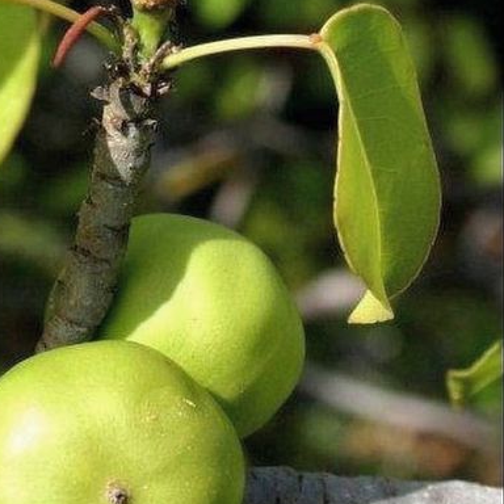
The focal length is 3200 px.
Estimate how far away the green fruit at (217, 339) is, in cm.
37.0
